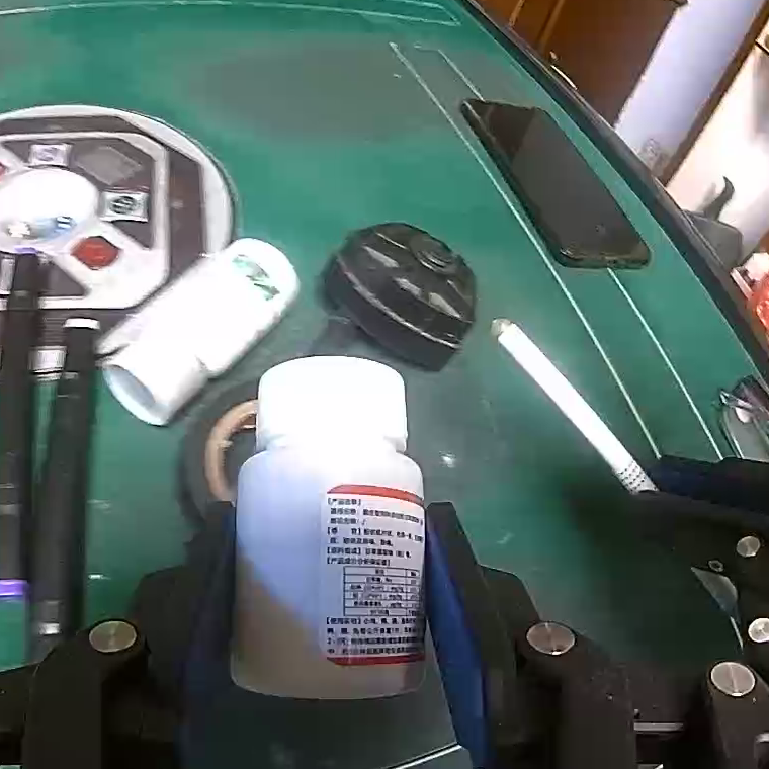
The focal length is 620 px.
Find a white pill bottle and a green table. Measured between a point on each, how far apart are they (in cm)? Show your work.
White pill bottle: pixel (332, 546), depth ≈ 9.5 cm
Green table: pixel (234, 80), depth ≈ 37.7 cm
Gap in the image plane ≈ 21.9 cm
Depth gap = 37.7 − 9.5 = 28.2 cm
Straight-line distance = √(gap in the image plane² + depth gap²) = √(21.9² + 28.2²) = 35.7 cm
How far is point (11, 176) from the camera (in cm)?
28.3
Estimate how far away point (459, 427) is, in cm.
25.0
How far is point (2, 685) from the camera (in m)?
0.07
